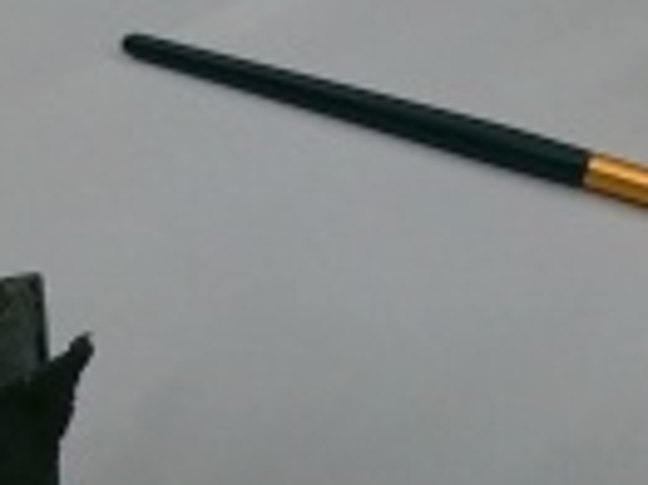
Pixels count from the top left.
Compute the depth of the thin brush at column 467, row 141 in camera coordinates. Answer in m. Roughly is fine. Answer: 0.24
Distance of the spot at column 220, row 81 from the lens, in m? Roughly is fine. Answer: 0.25
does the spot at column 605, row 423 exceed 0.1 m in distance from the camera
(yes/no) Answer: yes
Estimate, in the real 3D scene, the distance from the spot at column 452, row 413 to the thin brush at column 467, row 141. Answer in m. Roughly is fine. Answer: 0.07
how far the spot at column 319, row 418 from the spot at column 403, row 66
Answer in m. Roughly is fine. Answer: 0.10
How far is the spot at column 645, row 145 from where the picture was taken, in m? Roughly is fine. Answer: 0.24
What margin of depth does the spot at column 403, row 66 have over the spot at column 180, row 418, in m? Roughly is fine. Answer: 0.07
